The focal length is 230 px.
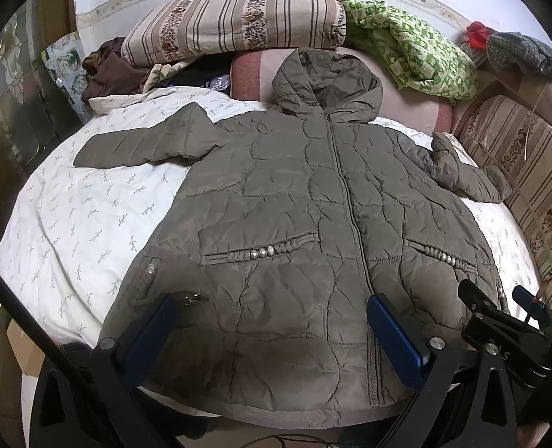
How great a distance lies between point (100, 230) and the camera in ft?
0.898

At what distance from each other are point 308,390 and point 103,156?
1.876ft

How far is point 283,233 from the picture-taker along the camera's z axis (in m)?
0.262

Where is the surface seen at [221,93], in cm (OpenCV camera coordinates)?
(-17.8, -43.0, 63.3)

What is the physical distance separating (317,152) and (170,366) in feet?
1.327

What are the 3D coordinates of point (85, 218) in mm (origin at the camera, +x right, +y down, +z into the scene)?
(-331, -12, 286)

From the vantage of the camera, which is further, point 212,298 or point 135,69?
point 135,69

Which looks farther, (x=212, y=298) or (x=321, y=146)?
(x=321, y=146)

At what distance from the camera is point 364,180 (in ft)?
1.186

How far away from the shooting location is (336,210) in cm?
30.0

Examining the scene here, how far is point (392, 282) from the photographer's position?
0.734 feet

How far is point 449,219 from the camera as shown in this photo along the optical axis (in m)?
0.289

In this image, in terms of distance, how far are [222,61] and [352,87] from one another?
460mm

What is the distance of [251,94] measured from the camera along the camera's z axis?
628mm

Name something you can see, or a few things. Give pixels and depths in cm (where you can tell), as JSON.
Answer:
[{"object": "white bed sheet", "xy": [73, 218]}, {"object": "green patterned cloth", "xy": [413, 46]}, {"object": "olive quilted hooded jacket", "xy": [292, 211], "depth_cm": 28.8}]

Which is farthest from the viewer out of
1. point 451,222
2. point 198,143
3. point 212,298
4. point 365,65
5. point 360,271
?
point 365,65

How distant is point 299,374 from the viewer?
0.515 ft

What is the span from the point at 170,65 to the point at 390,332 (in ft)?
2.918
